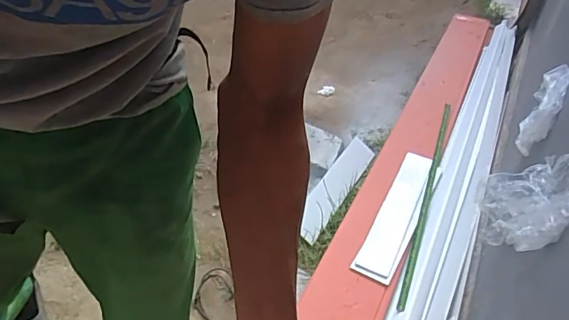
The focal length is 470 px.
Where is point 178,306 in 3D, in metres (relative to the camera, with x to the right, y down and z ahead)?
(-0.176, 0.244, 0.788)

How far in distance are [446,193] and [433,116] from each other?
550 millimetres

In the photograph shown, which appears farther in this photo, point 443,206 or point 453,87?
point 453,87

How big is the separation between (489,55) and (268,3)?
2.403 meters

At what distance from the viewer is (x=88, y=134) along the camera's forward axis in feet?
1.799

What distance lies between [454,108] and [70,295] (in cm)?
165.0

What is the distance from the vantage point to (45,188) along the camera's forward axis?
23.02 inches

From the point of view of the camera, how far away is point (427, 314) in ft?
3.949

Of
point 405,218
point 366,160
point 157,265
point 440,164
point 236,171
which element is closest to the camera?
point 236,171

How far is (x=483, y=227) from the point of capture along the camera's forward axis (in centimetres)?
138.2

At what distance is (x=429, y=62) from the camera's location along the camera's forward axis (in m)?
2.506

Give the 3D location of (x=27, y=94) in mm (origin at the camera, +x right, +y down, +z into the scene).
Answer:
(-202, -51, 378)

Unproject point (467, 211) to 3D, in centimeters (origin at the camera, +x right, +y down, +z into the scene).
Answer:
(58.6, 16.4, 148.9)

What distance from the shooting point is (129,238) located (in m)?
0.690

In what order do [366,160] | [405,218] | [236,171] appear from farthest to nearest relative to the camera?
[366,160]
[405,218]
[236,171]

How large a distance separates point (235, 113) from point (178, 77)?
0.515 feet

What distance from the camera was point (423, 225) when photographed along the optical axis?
1.489m

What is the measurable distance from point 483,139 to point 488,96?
367mm

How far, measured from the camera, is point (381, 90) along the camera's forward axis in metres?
2.342

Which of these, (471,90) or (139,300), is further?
(471,90)

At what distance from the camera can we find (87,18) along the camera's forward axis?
11.61 inches

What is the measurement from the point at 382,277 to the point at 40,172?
1002mm

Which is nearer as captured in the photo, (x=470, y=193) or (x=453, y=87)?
(x=470, y=193)
